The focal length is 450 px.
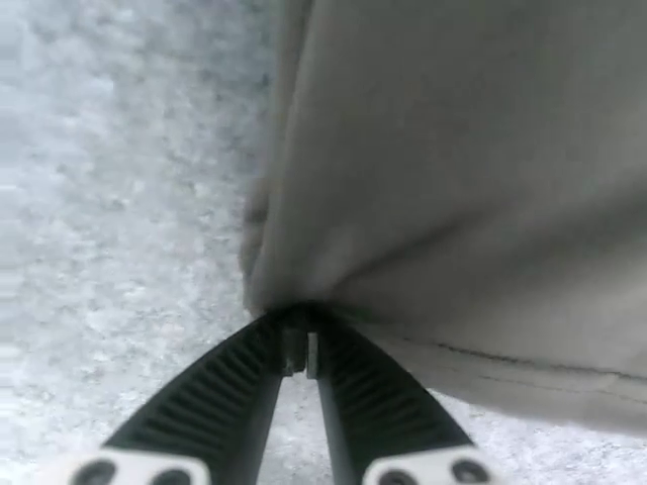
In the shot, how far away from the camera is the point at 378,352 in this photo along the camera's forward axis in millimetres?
110

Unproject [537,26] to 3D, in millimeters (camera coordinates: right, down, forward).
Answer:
(34, -36, 76)

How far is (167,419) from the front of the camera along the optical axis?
0.283 ft

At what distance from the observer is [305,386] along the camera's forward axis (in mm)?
155

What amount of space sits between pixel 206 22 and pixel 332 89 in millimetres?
24

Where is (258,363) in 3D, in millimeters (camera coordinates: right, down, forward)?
(-17, 28, 104)

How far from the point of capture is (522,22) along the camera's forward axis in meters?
0.075

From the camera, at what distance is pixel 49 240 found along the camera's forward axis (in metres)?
0.117

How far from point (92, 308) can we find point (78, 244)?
0.026 m

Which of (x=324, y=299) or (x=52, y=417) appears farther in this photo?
(x=52, y=417)

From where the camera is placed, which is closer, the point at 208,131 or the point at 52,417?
the point at 208,131

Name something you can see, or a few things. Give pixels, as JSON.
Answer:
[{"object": "beige shirt", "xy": [456, 183]}]

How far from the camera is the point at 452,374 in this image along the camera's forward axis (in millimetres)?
141

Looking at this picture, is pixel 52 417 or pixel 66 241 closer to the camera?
pixel 66 241

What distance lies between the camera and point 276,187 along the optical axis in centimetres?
10.0

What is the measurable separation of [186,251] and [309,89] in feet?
0.186

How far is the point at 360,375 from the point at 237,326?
5.0 cm

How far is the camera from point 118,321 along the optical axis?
0.451 feet
